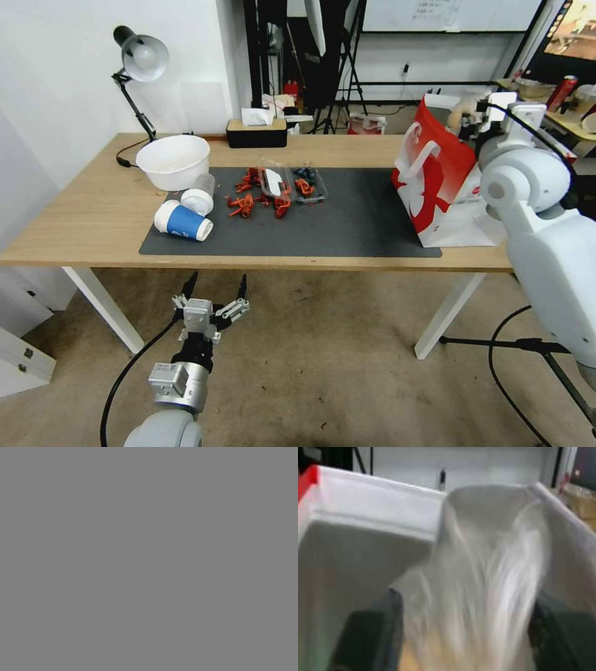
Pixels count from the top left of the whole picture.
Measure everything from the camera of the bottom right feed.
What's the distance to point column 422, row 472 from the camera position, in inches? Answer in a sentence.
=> Seen from the camera, point column 422, row 472 lies at a depth of 103.9 inches.
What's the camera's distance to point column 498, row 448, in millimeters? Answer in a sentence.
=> In camera coordinates, point column 498, row 448 has a depth of 2753 millimeters.
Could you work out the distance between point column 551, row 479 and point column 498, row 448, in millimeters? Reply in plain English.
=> Straight-line distance, point column 551, row 479 to point column 498, row 448: 603 millimeters.
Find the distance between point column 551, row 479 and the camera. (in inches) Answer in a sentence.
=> The range from the camera to point column 551, row 479 is 119.6 inches.
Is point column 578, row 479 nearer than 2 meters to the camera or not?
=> yes
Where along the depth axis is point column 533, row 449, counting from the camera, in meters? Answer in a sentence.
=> Along the camera's viewing axis, point column 533, row 449 is 2.855 meters out.
